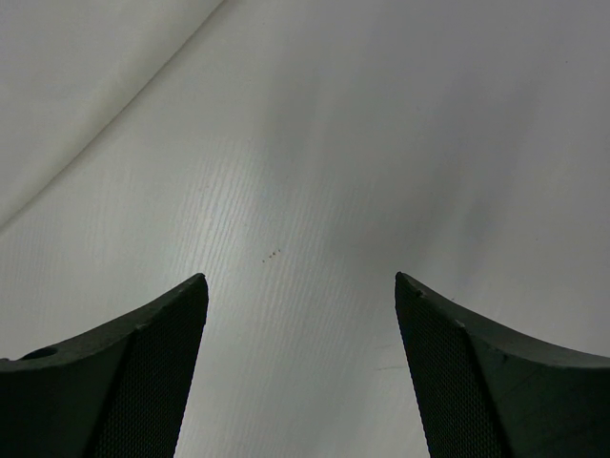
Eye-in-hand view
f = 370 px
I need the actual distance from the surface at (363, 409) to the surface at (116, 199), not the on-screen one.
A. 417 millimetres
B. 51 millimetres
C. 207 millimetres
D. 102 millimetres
C. 207 millimetres
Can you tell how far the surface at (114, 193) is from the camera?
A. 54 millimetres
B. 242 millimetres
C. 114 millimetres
B. 242 millimetres
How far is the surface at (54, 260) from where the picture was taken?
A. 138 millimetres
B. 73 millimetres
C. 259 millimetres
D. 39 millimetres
C. 259 millimetres
